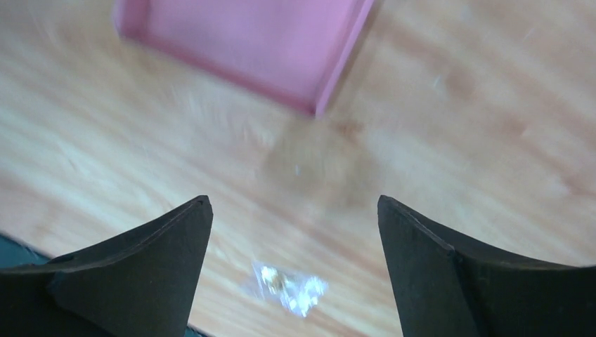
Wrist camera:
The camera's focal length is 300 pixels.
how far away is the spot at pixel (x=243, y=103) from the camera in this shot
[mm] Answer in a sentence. The depth of the spot at pixel (x=243, y=103) is 193 millimetres.
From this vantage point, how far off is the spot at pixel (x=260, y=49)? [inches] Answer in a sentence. In this image, the depth of the spot at pixel (x=260, y=49) is roughly 7 inches.
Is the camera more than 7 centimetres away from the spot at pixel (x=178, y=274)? yes
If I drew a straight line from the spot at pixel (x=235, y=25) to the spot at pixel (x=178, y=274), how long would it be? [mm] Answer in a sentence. The distance of the spot at pixel (x=235, y=25) from the spot at pixel (x=178, y=274) is about 142 millimetres.
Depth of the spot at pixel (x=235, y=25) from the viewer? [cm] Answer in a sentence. The spot at pixel (x=235, y=25) sits 18 centimetres from the camera.
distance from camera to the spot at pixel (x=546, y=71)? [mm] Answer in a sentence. The depth of the spot at pixel (x=546, y=71) is 180 millimetres.
